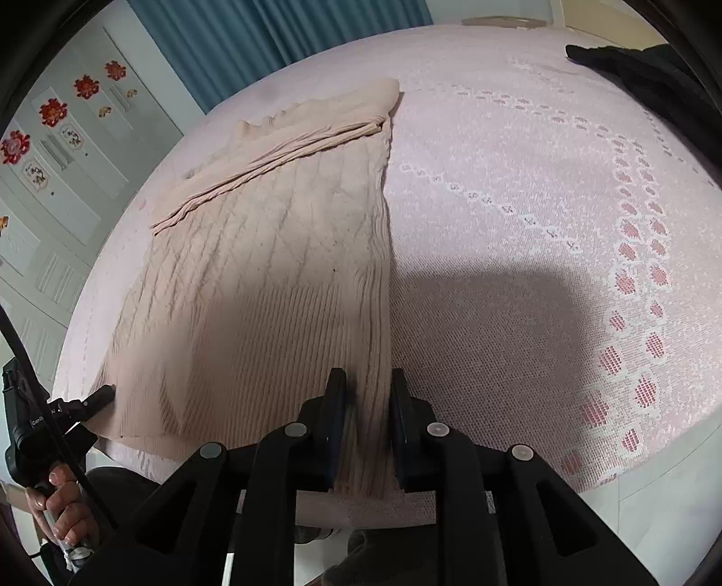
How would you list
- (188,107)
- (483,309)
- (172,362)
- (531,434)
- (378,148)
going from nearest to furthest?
(531,434) → (483,309) → (172,362) → (378,148) → (188,107)

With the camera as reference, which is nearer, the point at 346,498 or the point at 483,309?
the point at 346,498

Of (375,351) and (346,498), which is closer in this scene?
(346,498)

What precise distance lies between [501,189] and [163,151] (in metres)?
2.484

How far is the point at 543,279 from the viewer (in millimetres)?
118

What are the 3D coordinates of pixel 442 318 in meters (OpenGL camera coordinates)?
(0.035, -0.005, -0.127)

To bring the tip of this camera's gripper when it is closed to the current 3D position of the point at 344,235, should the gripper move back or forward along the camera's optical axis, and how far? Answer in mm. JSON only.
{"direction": "forward", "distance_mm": 39}

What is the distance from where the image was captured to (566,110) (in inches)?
7.38

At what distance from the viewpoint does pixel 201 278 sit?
199mm

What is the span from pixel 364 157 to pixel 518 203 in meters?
0.136

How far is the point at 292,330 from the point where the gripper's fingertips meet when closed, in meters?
0.049

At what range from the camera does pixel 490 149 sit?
0.600 ft

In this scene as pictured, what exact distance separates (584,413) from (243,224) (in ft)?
0.871

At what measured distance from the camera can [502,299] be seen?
12.2cm

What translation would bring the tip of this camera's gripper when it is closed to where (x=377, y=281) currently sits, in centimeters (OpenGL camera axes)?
(0.4, 4.9, -1.4)

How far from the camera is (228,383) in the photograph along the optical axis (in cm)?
13.7

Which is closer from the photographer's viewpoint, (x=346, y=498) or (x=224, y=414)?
(x=346, y=498)

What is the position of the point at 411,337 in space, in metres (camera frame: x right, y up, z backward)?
(0.020, -0.014, -0.127)

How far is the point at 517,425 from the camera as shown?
9.3 cm

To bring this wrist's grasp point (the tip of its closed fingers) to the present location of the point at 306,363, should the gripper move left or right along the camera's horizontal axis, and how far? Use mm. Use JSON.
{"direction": "left", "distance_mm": 31}

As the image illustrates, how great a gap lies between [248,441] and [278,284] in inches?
3.67

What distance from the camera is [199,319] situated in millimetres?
173

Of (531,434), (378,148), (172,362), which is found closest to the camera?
(531,434)

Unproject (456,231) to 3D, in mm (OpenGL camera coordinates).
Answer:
(51, 43, -150)

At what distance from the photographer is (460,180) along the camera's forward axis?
0.564ft

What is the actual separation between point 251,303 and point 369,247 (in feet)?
0.264

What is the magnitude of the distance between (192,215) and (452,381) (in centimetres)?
33.9
